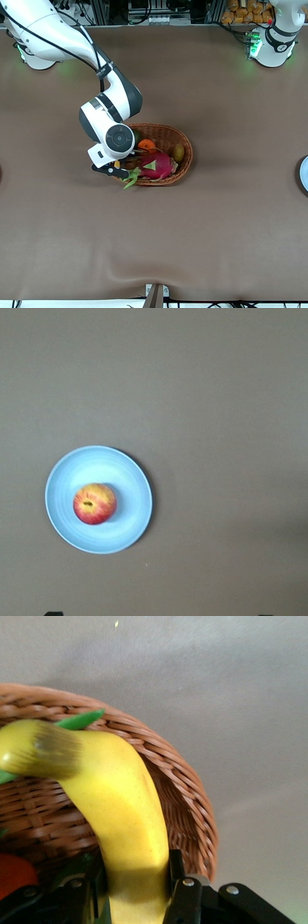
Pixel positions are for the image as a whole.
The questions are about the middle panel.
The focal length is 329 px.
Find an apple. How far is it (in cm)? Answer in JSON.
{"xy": [95, 503], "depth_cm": 56.0}
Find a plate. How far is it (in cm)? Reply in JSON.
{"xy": [135, 486], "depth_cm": 60.2}
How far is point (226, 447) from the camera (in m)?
0.59
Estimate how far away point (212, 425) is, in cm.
58.8
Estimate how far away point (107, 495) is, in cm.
56.2
